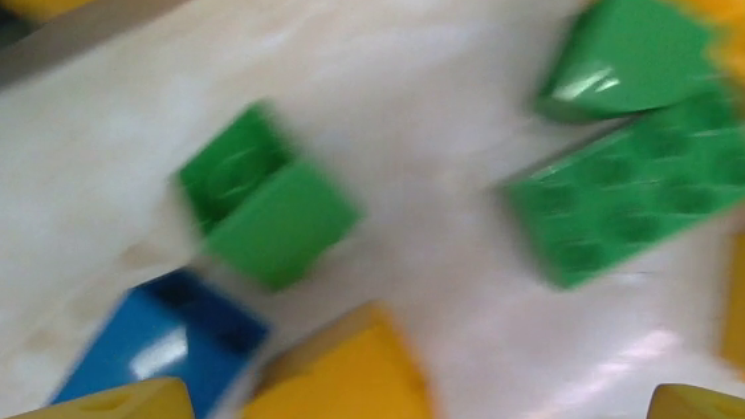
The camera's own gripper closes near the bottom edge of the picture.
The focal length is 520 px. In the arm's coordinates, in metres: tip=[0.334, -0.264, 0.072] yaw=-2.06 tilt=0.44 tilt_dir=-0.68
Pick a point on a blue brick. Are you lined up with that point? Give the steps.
Blue brick: pixel (166, 340)
Spot straight below the gripper: (409, 363)
Offset right in the image ≈ -0.054 m
Offset up in the image ≈ 0.006 m
Image right, in the arm's axes = (cos(yaw), sin(yaw)) = (cos(-2.06), sin(-2.06)) = (-0.470, -0.883)
Image up, in the arm's axes = (-sin(yaw), cos(yaw)) = (0.883, -0.470)
Move = offset right × image right + offset up × image up = -0.054 × (-0.470, -0.883) + 0.006 × (0.883, -0.470) = (0.031, 0.045) m
Goal = tip + move = (0.334, -0.264) + (0.031, 0.045) = (0.365, -0.219) m
Length of the move = √(0.031² + 0.045²) = 0.055 m
Lined up (within 0.02 m)? 0.055 ≥ 0.02, so no
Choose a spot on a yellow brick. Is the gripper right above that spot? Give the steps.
Yellow brick: pixel (340, 407)
Spot straight below the gripper: (409, 363)
Offset right in the image ≈ -0.016 m
Offset up in the image ≈ -0.010 m
Image right, in the arm's axes = (cos(yaw), sin(yaw)) = (cos(-2.06), sin(-2.06)) = (-0.470, -0.883)
Image up, in the arm's axes = (-sin(yaw), cos(yaw)) = (0.883, -0.470)
Move = offset right × image right + offset up × image up = -0.016 × (-0.470, -0.883) + (-0.010) × (0.883, -0.470) = (-0.001, 0.019) m
Goal = tip + move = (0.334, -0.264) + (-0.001, 0.019) = (0.333, -0.245) m
Length of the move = √((-0.001)² + 0.019²) = 0.019 m
Lined up (within 0.02 m)? 0.019 < 0.02, so yes
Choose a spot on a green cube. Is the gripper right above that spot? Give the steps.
Green cube: pixel (265, 200)
Spot straight below the gripper: (409, 363)
Offset right in the image ≈ -0.032 m
Offset up in the image ≈ 0.037 m
Image right, in the arm's axes = (cos(yaw), sin(yaw)) = (cos(-2.06), sin(-2.06)) = (-0.470, -0.883)
Image up, in the arm's axes = (-sin(yaw), cos(yaw)) = (0.883, -0.470)
Move = offset right × image right + offset up × image up = -0.032 × (-0.470, -0.883) + 0.037 × (0.883, -0.470) = (0.048, 0.011) m
Goal = tip + move = (0.334, -0.264) + (0.048, 0.011) = (0.382, -0.253) m
Length of the move = √(0.048² + 0.011²) = 0.049 m
Lined up (within 0.02 m)? 0.049 ≥ 0.02, so no
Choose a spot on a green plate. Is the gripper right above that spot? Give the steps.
Green plate: pixel (636, 194)
Spot straight below the gripper: (409, 363)
Offset right in the image ≈ 0.059 m
Offset up in the image ≈ 0.040 m
Image right, in the arm's axes = (cos(yaw), sin(yaw)) = (cos(-2.06), sin(-2.06)) = (-0.470, -0.883)
Image up, in the arm's axes = (-sin(yaw), cos(yaw)) = (0.883, -0.470)
Move = offset right × image right + offset up × image up = 0.059 × (-0.470, -0.883) + 0.040 × (0.883, -0.470) = (0.008, -0.071) m
Goal = tip + move = (0.334, -0.264) + (0.008, -0.071) = (0.342, -0.335) m
Length of the move = √(0.008² + (-0.071)²) = 0.071 m
Lined up (within 0.02 m)? 0.071 ≥ 0.02, so no
